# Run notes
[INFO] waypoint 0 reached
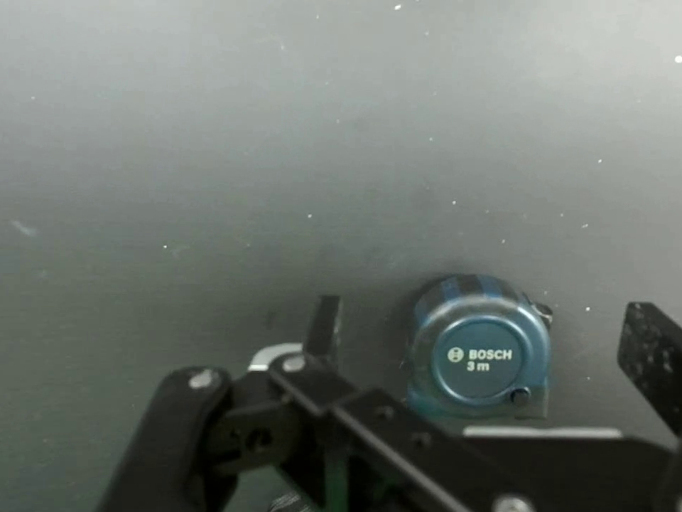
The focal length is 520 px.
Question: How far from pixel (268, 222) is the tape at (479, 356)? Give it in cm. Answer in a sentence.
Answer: The segment joining the tape at (479, 356) and pixel (268, 222) has a length of 11.0 cm.

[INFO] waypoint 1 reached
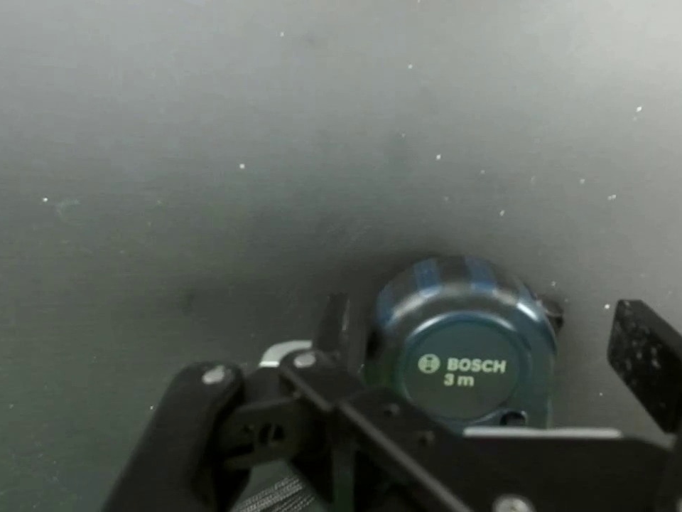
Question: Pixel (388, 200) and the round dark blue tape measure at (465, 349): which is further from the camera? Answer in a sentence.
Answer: As for pixel (388, 200) and the round dark blue tape measure at (465, 349), the farther away is pixel (388, 200).

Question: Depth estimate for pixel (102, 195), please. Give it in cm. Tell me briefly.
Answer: The camera is separated from pixel (102, 195) by 18.4 cm.

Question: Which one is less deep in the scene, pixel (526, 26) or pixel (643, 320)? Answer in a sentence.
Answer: Pixel (526, 26) and pixel (643, 320) differ in depth, and the closer of them is pixel (643, 320).

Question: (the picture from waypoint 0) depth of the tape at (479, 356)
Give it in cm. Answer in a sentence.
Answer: In camera coordinates, the tape at (479, 356) has a depth of 21.1 cm.

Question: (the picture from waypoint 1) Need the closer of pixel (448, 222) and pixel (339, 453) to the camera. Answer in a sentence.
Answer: Of pixel (448, 222) and pixel (339, 453), the one in front from the camera's view is pixel (339, 453).

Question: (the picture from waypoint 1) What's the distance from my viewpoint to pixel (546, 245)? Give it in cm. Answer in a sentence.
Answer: From where the picture was taken, pixel (546, 245) is about 17.7 cm away.

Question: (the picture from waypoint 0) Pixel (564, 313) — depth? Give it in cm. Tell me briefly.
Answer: In camera coordinates, pixel (564, 313) has a depth of 23.8 cm.

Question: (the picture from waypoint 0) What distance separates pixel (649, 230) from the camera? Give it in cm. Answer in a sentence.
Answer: Seen from the camera, pixel (649, 230) lies at a depth of 22.7 cm.

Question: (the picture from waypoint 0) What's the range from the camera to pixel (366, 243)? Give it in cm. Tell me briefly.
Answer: In camera coordinates, pixel (366, 243) has a depth of 23.9 cm.

